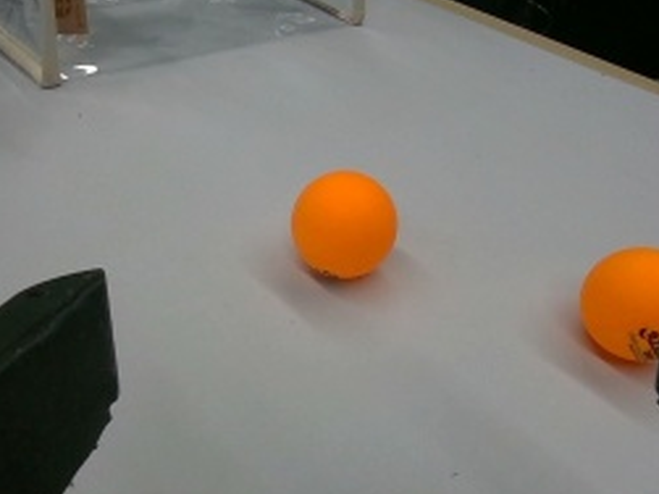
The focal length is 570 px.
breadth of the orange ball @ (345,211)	0.04 m
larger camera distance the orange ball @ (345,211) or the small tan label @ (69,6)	The small tan label
